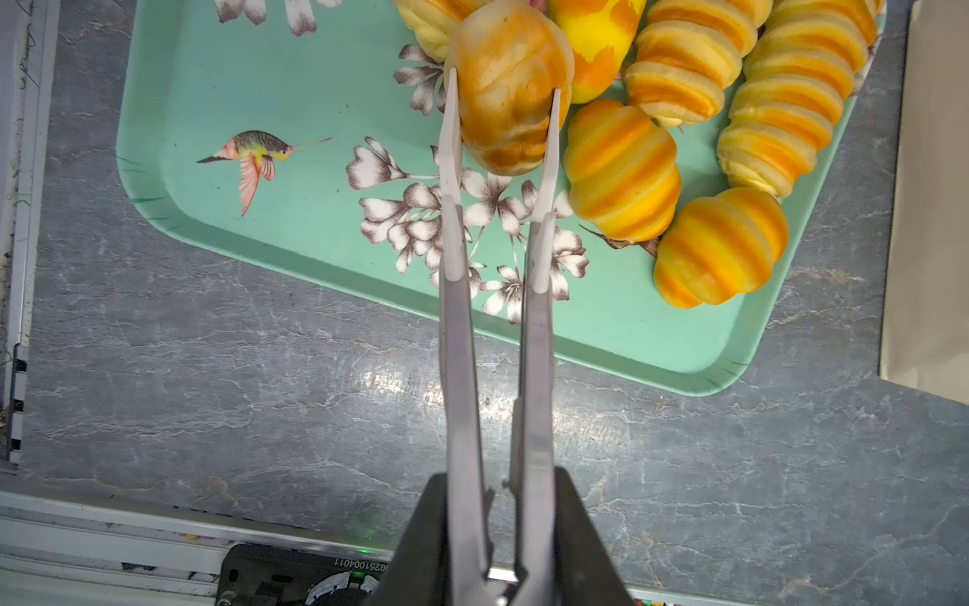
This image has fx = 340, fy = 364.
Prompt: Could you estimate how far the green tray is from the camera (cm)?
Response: The distance between the lens and the green tray is 23.2 centimetres.

